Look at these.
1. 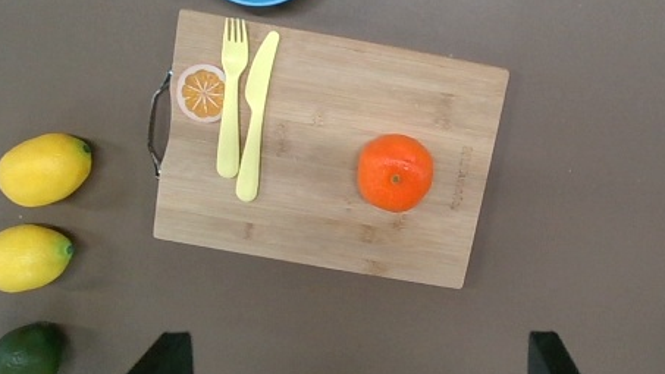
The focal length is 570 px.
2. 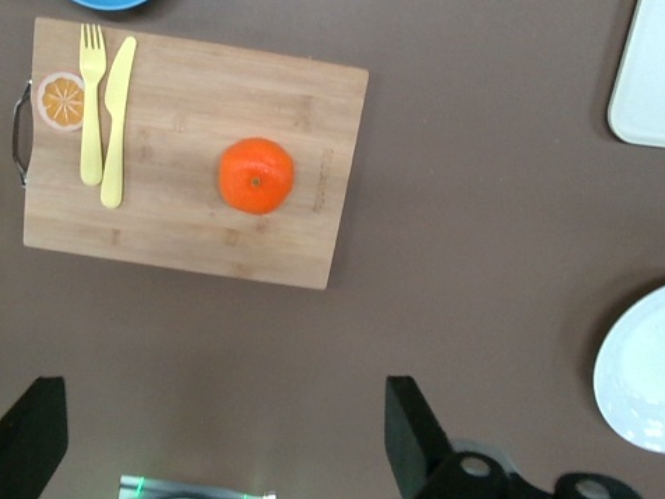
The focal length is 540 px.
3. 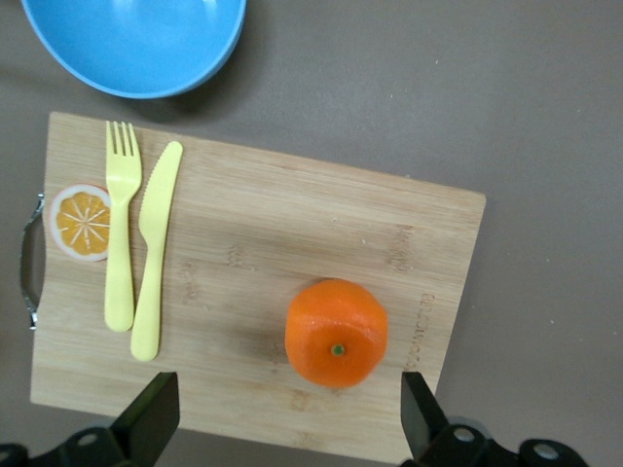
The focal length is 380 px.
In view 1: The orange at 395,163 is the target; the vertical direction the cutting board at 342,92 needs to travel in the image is down.
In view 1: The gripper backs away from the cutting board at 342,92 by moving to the right.
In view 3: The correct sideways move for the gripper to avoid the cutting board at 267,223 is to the right.
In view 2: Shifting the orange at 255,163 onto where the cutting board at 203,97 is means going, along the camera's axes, 5.2cm left, 6.9cm up and 3.9cm forward.
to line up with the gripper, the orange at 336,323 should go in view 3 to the left.
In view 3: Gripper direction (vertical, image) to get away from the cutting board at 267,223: down.
